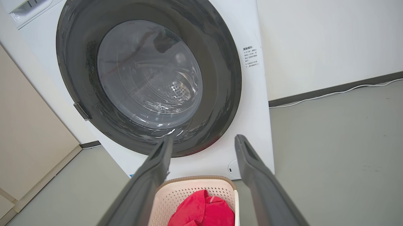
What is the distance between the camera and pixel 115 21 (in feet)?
1.055

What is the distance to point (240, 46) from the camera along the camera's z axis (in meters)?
0.329

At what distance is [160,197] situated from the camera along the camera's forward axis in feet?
1.690

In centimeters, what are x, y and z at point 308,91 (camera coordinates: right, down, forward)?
(53.6, -10.8, 76.0)

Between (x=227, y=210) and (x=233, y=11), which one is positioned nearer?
(x=233, y=11)

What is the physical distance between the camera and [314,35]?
24.31 inches

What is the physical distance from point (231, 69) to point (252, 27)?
0.090m

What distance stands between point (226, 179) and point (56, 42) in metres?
0.547

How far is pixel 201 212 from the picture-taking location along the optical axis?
0.422 metres

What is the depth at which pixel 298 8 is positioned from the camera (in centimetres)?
57.0

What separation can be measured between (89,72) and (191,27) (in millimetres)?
309

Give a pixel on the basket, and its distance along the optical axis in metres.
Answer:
[191, 189], 0.486 metres

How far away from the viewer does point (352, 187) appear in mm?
450

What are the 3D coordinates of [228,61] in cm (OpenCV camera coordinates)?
(5.9, -10.7, 32.6)

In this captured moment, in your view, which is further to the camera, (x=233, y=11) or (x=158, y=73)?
(x=158, y=73)

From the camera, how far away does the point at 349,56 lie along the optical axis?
65.7 centimetres

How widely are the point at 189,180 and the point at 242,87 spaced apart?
32.1cm
